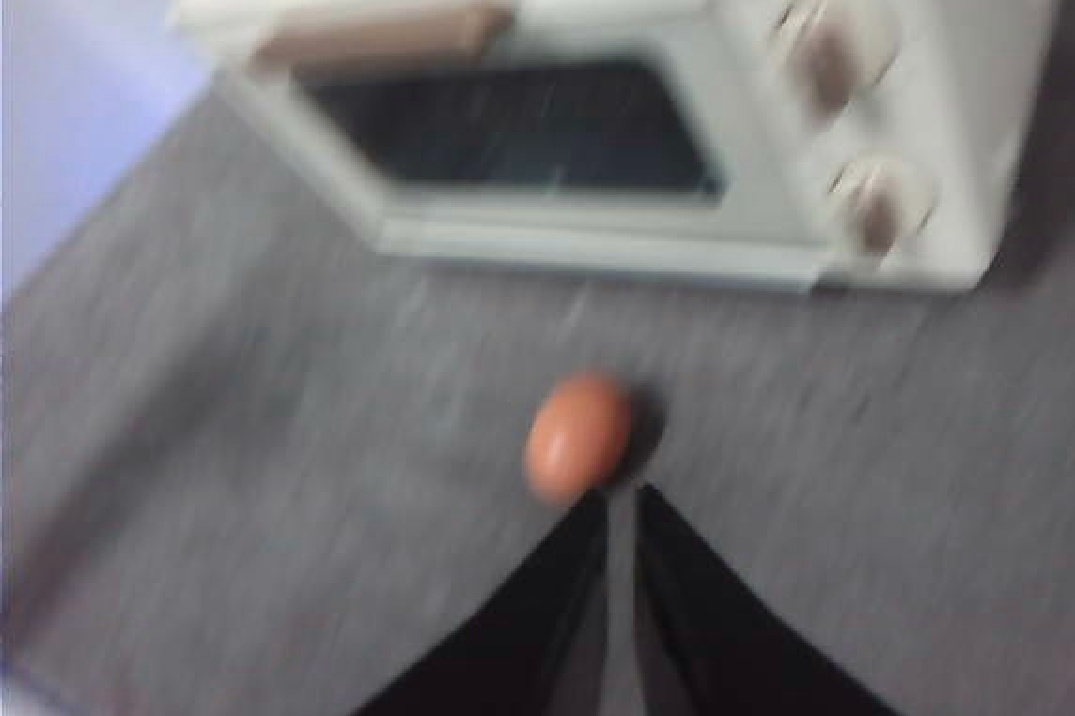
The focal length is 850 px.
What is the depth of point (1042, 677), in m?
0.270
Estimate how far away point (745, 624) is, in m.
0.082
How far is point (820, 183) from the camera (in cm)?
32.4
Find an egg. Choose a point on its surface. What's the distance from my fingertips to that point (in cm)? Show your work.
Where the fingertips would meet: pixel (623, 512), depth ~ 12.3 cm
Egg: pixel (577, 438), depth ~ 36.0 cm
Forward = object depth - fingertip depth = 36.0 - 12.3 = 23.7 cm
Right of the fingertips ~ -1.7 cm
Down from the fingertips ~ 2.6 cm
Distance = sqrt(forward**2 + right**2 + down**2) = sqrt(23.7**2 + (-1.7)**2 + 2.6**2) = 23.9 cm
